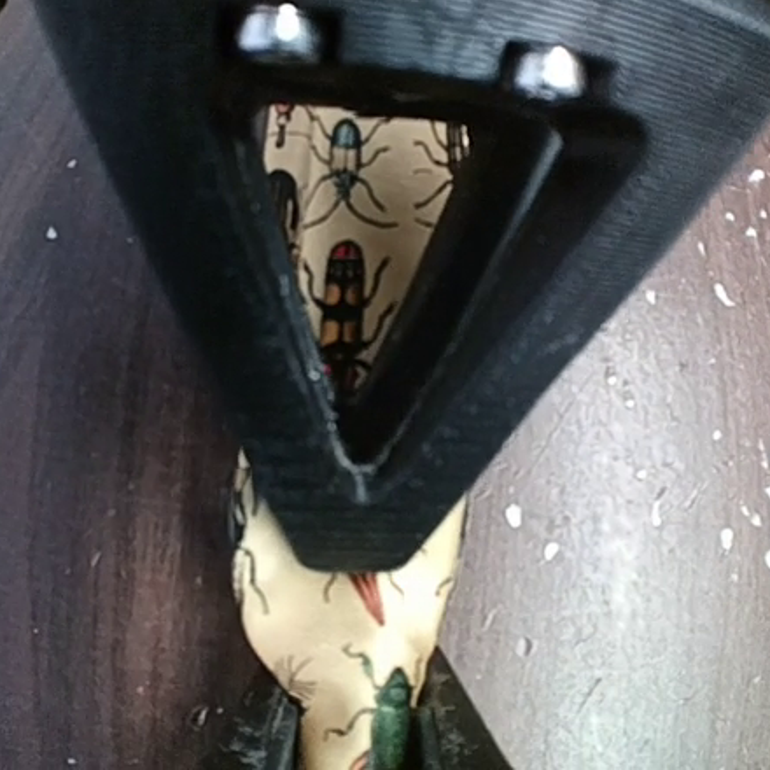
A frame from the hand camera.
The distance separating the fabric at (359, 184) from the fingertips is 3.7 in.
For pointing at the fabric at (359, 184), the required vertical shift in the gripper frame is up.
